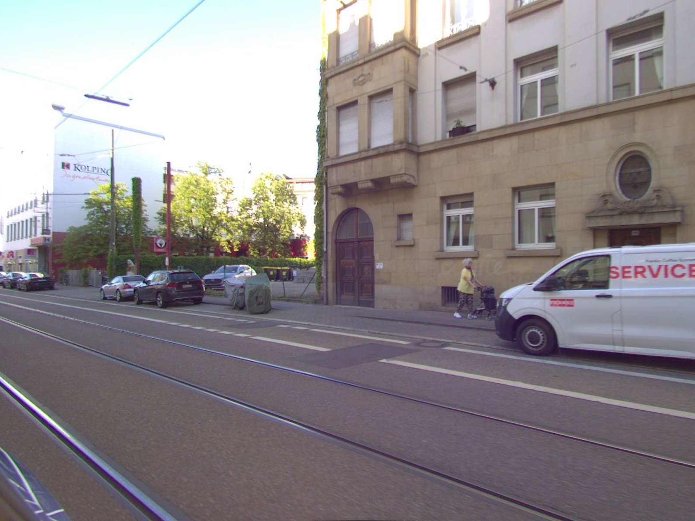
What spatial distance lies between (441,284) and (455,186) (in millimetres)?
3003

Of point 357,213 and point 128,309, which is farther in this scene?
point 128,309

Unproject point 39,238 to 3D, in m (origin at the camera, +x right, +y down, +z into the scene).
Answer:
(-33.21, -2.30, 48.20)

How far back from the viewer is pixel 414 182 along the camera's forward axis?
14.3m

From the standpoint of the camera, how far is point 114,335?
1042cm

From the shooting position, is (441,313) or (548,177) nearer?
(548,177)

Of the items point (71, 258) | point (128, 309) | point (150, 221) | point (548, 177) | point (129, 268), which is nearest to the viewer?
point (548, 177)

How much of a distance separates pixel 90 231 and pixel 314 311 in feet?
117

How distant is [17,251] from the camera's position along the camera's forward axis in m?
56.1

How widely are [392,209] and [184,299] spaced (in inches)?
379

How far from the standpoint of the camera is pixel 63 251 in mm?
41911

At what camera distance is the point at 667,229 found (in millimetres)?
9680

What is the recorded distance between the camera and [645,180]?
10.2m

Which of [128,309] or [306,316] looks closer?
[306,316]

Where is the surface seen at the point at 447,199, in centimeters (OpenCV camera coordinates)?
(325, -192, 1387)

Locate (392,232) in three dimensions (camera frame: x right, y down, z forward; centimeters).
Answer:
(159, -94, 1504)

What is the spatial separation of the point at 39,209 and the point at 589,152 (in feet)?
180

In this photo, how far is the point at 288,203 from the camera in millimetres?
57572

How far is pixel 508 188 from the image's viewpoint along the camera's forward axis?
12187 millimetres

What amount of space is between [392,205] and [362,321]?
14.9 ft

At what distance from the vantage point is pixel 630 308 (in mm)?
6724

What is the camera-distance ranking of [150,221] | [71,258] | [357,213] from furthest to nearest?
1. [150,221]
2. [71,258]
3. [357,213]

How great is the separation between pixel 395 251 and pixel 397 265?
485 mm
